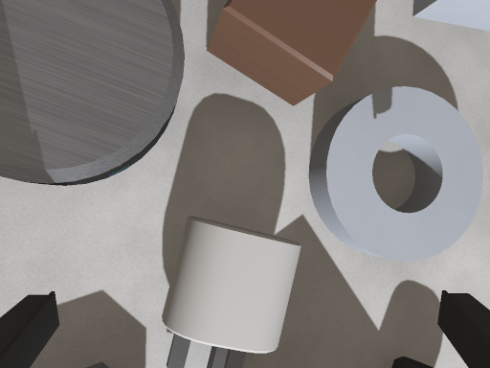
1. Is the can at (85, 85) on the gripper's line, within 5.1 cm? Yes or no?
no
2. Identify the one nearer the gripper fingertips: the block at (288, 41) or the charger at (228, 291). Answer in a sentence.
Among the block at (288, 41) and the charger at (228, 291), the end effector's fingertips are closer to the charger.
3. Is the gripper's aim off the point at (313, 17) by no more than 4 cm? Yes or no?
no
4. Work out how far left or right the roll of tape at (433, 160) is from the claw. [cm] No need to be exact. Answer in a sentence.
Compared with the fingertips, the roll of tape at (433, 160) sits off to the side by 8 cm right.
